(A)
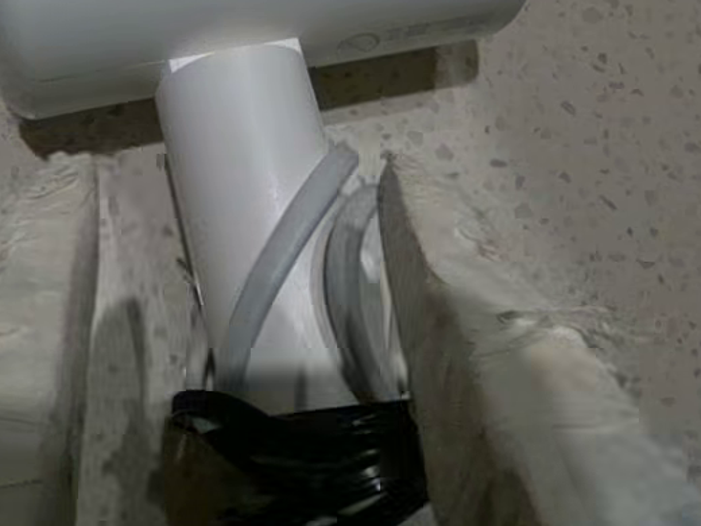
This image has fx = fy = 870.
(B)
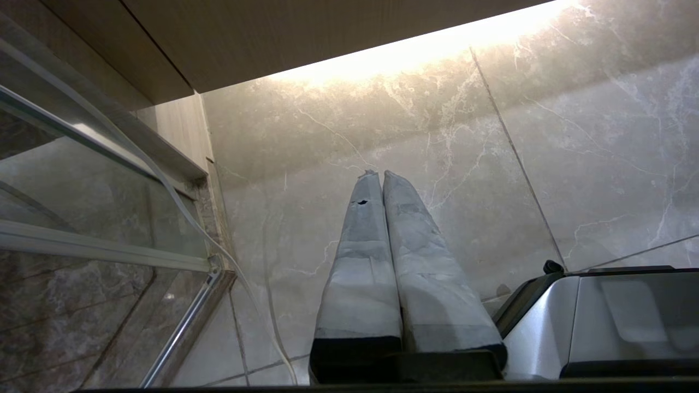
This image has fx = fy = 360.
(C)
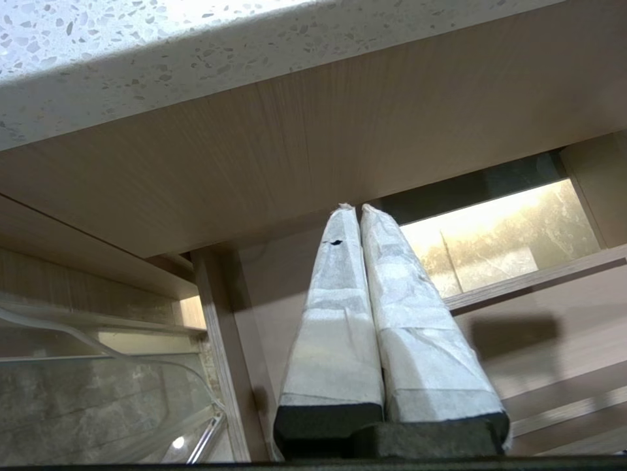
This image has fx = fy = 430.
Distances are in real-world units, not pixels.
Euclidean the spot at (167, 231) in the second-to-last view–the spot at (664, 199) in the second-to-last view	85.4 centimeters
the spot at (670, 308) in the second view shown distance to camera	38.1 centimeters
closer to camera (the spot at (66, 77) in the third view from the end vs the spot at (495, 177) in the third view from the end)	the spot at (66, 77) in the third view from the end
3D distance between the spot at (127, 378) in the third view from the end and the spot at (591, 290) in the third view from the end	12.5 centimeters
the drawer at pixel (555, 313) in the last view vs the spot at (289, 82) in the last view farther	the drawer at pixel (555, 313) in the last view
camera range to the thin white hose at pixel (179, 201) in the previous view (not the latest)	55.3 centimeters
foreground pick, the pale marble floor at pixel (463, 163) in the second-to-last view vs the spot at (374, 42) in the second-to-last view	the spot at (374, 42) in the second-to-last view
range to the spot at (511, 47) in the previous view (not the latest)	74.3 centimeters
